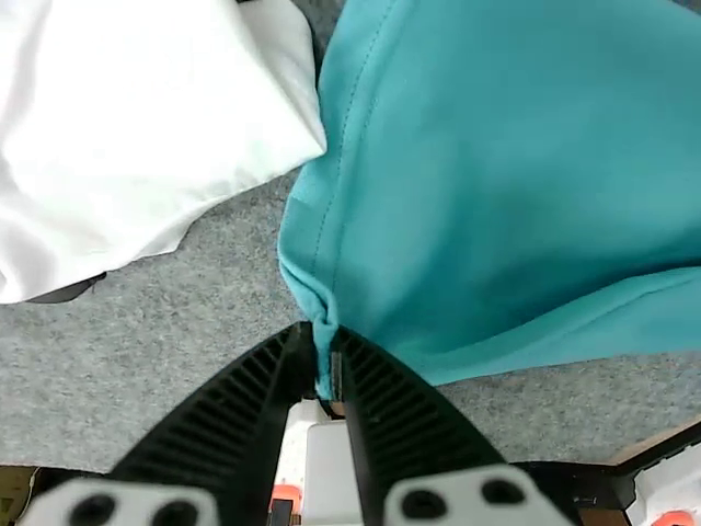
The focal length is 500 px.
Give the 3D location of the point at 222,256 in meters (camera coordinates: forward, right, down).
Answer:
(0.198, -0.046, 0.000)

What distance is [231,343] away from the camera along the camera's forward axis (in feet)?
0.74

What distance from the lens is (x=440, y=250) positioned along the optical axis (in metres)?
0.18

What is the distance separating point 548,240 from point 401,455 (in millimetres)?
118

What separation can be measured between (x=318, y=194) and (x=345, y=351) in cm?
5.4

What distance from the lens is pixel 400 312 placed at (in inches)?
7.31

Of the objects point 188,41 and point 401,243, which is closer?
point 188,41

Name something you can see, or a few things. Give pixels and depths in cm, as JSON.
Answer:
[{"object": "teal shirt", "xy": [504, 186], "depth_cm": 16.6}, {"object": "white cloth", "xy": [122, 132], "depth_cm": 13.5}]

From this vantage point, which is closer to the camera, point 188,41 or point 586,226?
point 188,41

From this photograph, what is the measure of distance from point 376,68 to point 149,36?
59 millimetres

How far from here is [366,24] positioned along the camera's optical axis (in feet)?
0.44

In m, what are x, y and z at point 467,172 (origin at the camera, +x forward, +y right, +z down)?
(0.162, 0.042, -0.027)

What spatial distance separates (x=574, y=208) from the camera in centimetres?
16.9

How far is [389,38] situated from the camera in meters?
0.14

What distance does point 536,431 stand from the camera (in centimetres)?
27.3

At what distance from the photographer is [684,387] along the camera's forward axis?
254 millimetres

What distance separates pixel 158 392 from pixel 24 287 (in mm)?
98
